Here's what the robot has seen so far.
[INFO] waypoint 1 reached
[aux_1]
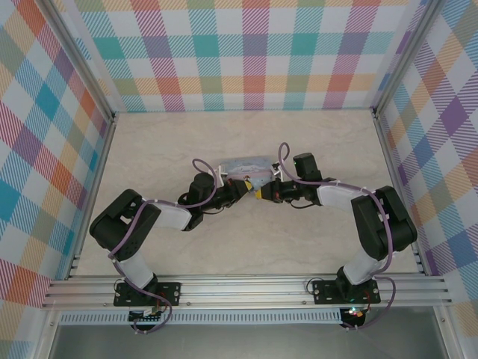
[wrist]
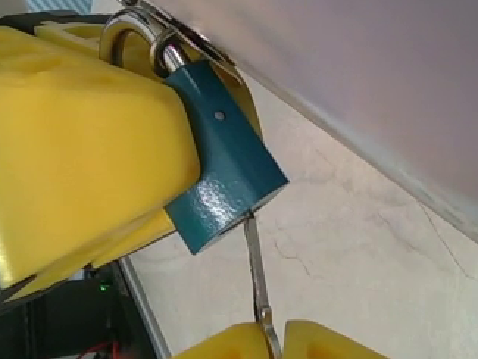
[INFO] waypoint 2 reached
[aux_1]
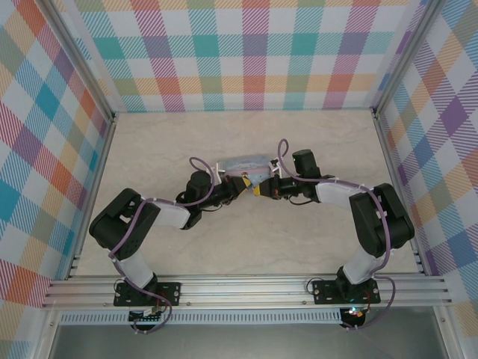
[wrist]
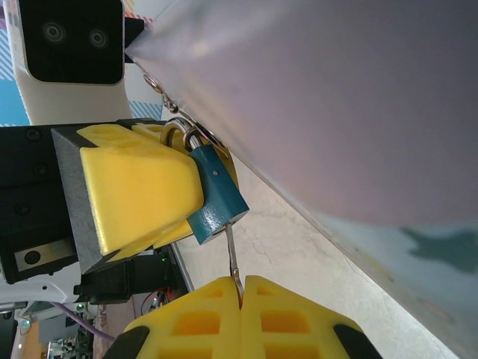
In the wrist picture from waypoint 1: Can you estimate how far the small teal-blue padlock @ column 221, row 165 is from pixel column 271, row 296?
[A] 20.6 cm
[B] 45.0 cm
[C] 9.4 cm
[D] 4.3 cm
A
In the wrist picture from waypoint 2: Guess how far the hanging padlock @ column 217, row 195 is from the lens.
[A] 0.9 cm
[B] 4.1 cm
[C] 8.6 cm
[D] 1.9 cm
C
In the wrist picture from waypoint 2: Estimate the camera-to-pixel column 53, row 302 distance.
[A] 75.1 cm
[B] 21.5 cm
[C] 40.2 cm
C
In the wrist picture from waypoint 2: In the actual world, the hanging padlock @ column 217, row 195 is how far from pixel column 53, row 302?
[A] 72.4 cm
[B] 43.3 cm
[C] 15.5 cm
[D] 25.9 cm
B
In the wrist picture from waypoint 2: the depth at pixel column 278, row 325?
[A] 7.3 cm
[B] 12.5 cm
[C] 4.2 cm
A
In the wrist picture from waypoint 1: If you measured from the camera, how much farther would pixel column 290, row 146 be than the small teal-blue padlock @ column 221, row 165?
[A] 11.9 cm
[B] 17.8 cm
B
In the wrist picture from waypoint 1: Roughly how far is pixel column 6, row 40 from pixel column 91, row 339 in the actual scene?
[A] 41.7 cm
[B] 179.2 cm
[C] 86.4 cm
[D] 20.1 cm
A
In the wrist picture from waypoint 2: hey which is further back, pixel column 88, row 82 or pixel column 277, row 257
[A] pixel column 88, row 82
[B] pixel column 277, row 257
B
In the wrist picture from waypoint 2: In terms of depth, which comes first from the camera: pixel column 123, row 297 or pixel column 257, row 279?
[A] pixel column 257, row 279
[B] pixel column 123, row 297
A
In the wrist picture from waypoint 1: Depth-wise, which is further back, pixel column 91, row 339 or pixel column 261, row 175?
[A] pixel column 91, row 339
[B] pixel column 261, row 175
A
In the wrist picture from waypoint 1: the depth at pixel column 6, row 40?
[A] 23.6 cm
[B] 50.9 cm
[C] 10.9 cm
C
